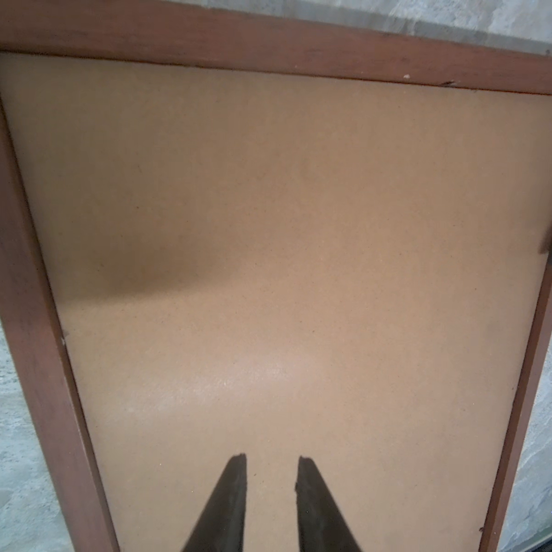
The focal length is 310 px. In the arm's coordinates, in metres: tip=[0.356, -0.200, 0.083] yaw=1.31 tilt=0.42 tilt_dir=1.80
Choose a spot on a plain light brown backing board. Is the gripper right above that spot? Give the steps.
Plain light brown backing board: pixel (294, 236)
Spot straight below the gripper: (222, 365)
Offset right in the image ≈ 0.036 m
Offset up in the image ≈ 0.057 m
Image right, in the arm's axes = (cos(yaw), sin(yaw)) = (cos(1.31), sin(1.31)) = (0.258, 0.966)
Image up, in the arm's axes = (-sin(yaw), cos(yaw)) = (-0.966, 0.258)
Move = offset right × image right + offset up × image up = 0.036 × (0.258, 0.966) + 0.057 × (-0.966, 0.258) = (-0.046, 0.049) m
New position = tip + move = (0.356, -0.200) + (-0.046, 0.049) = (0.310, -0.151) m
Distance to move = √((-0.046)² + 0.049²) = 0.067 m
Lined up (within 0.02 m)? 0.067 ≥ 0.02, so no
